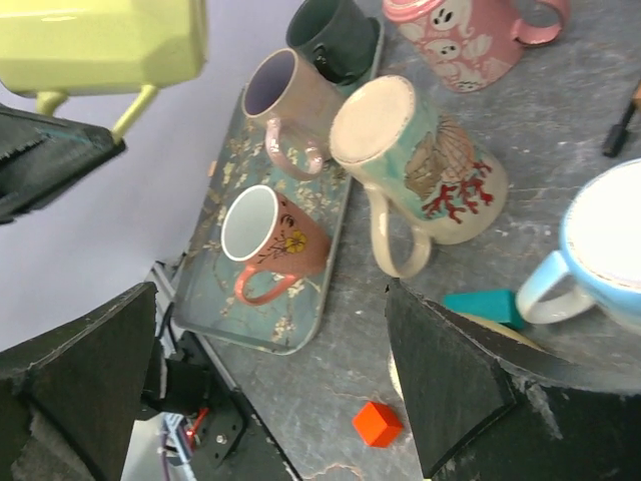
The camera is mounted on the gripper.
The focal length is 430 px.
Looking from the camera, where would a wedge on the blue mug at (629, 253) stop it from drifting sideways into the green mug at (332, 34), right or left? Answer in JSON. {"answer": "left"}
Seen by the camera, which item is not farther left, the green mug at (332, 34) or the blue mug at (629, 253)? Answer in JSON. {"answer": "the blue mug"}
